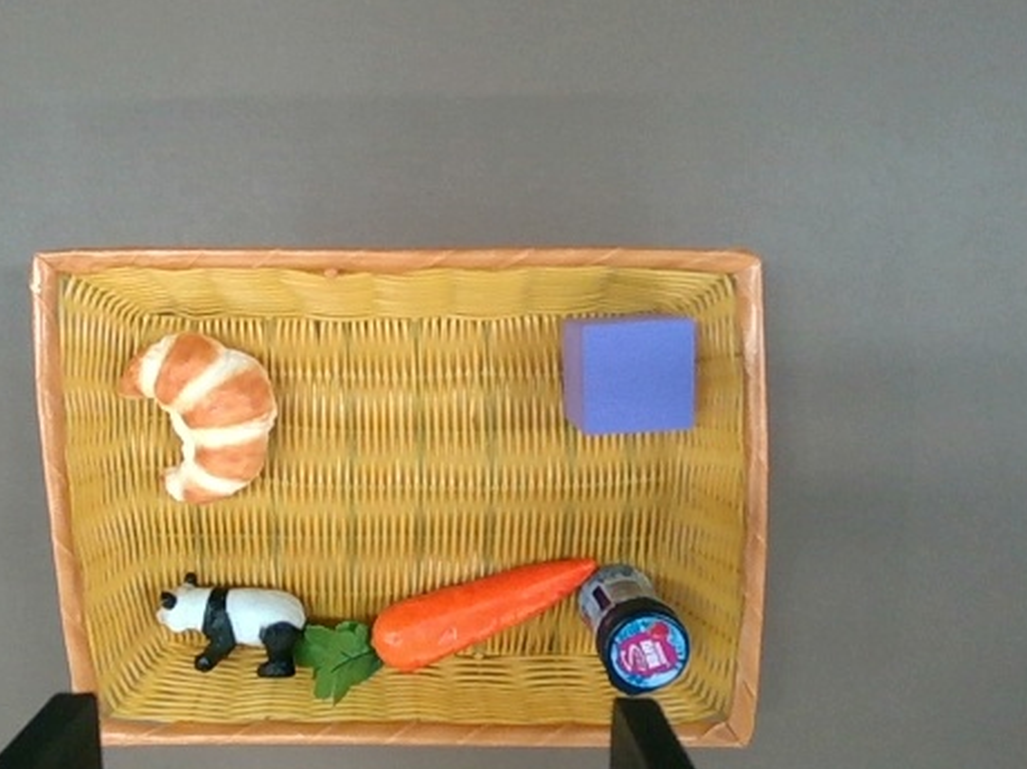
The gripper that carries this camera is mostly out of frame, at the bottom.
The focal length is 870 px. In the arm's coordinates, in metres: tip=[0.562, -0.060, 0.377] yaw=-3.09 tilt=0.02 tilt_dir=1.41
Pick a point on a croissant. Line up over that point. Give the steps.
Croissant: at (211, 387)
Spot straight below the gripper: (396, 457)
Offset right in the picture ≈ -0.101 m
Offset up in the picture ≈ 0.048 m
Picture right, in the arm's axes = (cos(yaw), sin(yaw)) = (cos(-3.09), sin(-3.09)) = (-0.999, -0.052)
Picture up, in the arm's axes = (-sin(yaw), cos(yaw)) = (0.052, -0.999)
Move = offset right × picture right + offset up × picture up = -0.101 × (-0.999, -0.052) + 0.048 × (0.052, -0.999) = (0.103, -0.043) m
Goal = tip + move = (0.562, -0.060) + (0.103, -0.043) = (0.665, -0.103) m
Distance to move = √(0.103² + (-0.043)²) = 0.112 m
Lined up already (within 0.02 m)? 0.112 ≥ 0.02, so no
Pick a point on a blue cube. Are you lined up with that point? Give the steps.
Blue cube: at (629, 367)
Spot straight below the gripper: (396, 457)
Offset right in the picture ≈ 0.127 m
Offset up in the picture ≈ 0.056 m
Picture right, in the arm's axes = (cos(yaw), sin(yaw)) = (cos(-3.09), sin(-3.09)) = (-0.999, -0.052)
Picture up, in the arm's axes = (-sin(yaw), cos(yaw)) = (0.052, -0.999)
Move = offset right × picture right + offset up × picture up = 0.127 × (-0.999, -0.052) + 0.056 × (0.052, -0.999) = (-0.124, -0.063) m
Goal = tip + move = (0.562, -0.060) + (-0.124, -0.063) = (0.438, -0.123) m
Distance to move = √((-0.124)² + (-0.063)²) = 0.139 m
Lined up (within 0.02 m)? 0.139 ≥ 0.02, so no
